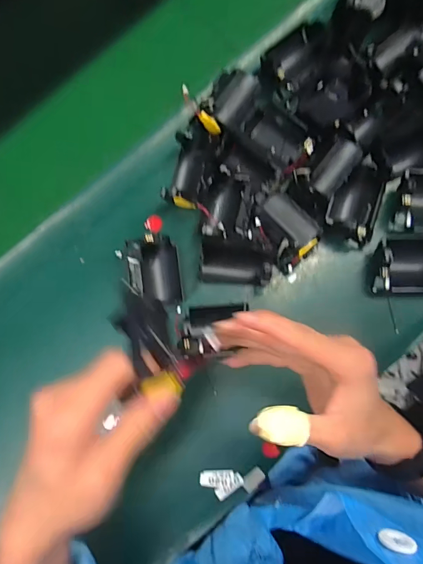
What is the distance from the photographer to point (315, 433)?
269mm

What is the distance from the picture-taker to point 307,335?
0.911 ft

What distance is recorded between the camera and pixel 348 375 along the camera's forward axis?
276mm

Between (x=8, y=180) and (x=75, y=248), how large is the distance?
0.456ft

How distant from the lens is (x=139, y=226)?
460 millimetres

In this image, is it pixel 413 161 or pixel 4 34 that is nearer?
pixel 413 161

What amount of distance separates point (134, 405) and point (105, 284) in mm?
235

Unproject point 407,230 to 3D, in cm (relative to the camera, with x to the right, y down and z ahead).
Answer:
(20.8, -5.4, 43.7)

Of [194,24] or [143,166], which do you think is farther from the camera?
[194,24]

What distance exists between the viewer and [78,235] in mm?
438

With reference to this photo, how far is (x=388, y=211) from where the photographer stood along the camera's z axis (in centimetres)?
42.9

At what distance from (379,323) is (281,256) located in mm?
126

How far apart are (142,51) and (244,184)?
9.47 inches

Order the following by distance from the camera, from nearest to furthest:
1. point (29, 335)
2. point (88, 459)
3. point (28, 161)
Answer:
point (88, 459)
point (29, 335)
point (28, 161)

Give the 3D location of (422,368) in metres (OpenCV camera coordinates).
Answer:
(0.554, 0.228, 1.059)

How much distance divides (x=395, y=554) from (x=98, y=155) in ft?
1.683

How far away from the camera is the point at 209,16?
519 mm

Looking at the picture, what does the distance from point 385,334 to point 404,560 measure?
0.780 feet

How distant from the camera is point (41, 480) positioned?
216mm

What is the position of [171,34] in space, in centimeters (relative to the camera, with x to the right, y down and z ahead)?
(-5.0, -30.7, 51.2)

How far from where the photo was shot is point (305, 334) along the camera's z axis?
0.910 feet

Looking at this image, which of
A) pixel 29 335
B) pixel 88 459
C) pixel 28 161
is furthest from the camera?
pixel 28 161

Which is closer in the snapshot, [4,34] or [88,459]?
[88,459]
